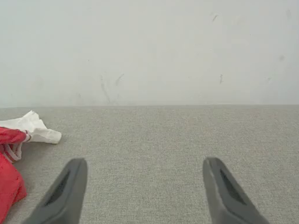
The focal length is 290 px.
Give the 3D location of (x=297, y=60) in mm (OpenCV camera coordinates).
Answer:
(323, -113, 628)

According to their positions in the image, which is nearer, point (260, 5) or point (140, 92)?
point (260, 5)

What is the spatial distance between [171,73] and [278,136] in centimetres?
31.5

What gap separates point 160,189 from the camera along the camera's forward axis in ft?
0.989

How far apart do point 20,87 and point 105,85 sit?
0.197 meters

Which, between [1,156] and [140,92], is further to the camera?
[140,92]

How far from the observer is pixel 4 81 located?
674 millimetres

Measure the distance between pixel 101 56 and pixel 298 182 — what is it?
47.2cm

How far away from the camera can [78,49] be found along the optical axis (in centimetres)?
63.3

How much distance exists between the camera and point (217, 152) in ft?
1.177

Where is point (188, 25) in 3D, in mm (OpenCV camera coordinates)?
(80, -174, 604)

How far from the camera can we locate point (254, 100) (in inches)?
26.60

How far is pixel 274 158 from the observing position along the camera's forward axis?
34.2 cm

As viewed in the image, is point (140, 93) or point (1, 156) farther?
point (140, 93)

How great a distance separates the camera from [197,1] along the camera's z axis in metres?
0.581

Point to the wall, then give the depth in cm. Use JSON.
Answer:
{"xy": [157, 10], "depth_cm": 59.2}

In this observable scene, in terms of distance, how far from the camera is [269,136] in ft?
1.289

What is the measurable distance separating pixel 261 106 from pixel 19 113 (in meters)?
0.423
